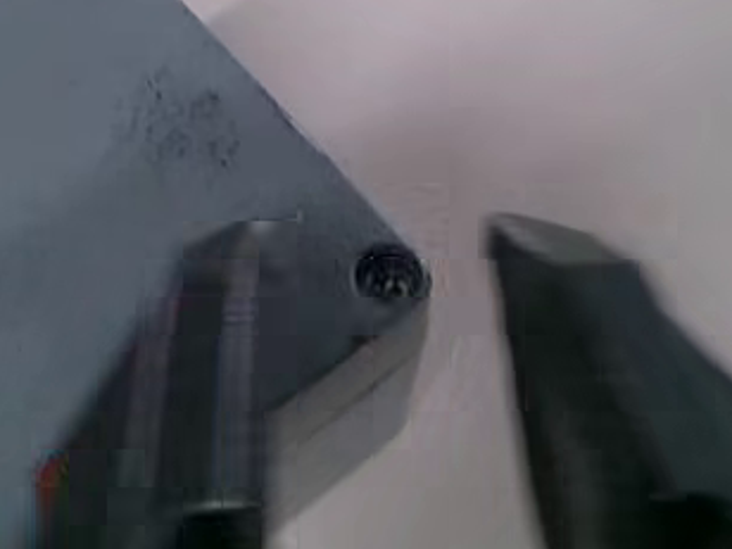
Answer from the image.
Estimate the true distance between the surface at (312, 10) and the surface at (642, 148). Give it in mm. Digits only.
69
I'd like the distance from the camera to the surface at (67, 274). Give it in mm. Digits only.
104
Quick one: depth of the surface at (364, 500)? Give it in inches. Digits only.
4.6
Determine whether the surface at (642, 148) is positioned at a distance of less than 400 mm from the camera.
yes
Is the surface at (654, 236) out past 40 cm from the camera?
no
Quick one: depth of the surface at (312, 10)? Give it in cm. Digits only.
18.5
